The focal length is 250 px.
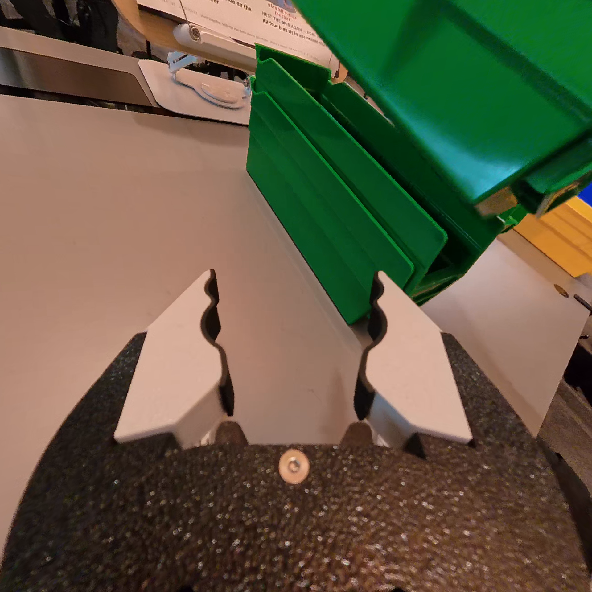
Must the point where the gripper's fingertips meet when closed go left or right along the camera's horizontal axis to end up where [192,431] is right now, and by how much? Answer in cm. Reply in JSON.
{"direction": "left", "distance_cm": 2.7}

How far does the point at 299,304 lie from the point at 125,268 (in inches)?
6.13

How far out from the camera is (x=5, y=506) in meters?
0.12

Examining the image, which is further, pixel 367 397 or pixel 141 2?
pixel 141 2

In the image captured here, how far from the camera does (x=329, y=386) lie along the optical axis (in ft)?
0.70

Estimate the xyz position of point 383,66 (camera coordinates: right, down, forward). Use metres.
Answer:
(0.056, -0.145, 0.157)

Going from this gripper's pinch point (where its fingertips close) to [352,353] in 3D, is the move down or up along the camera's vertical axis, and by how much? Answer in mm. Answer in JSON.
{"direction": "down", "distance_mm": 71}

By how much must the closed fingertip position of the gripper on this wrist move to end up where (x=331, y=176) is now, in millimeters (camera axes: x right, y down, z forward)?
(31, -89, 64)

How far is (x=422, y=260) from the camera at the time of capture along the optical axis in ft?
0.56

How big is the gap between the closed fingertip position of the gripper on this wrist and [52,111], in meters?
0.36

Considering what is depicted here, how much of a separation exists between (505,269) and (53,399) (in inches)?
25.56

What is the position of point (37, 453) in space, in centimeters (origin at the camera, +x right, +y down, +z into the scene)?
(-13.7, 8.4, 13.2)

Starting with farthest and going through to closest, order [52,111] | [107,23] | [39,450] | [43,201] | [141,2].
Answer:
[107,23] > [52,111] > [141,2] > [43,201] > [39,450]

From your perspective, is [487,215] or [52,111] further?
[52,111]

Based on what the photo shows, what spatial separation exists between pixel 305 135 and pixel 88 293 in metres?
0.23

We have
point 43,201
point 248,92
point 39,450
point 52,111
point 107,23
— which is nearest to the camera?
point 39,450

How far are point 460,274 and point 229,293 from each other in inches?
8.50

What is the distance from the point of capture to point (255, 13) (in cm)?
30.5

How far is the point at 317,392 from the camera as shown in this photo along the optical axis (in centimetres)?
20.7

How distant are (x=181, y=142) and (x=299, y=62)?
17.6 centimetres

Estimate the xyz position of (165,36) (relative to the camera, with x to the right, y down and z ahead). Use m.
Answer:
(-0.144, -0.286, 0.274)

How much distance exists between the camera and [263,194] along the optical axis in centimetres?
33.1

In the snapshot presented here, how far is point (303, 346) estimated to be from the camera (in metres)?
0.23

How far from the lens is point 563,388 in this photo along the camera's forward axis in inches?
62.21

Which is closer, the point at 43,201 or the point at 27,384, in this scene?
the point at 27,384

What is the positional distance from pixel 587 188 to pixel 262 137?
154.2 cm

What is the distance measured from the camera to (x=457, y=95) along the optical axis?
0.14 m
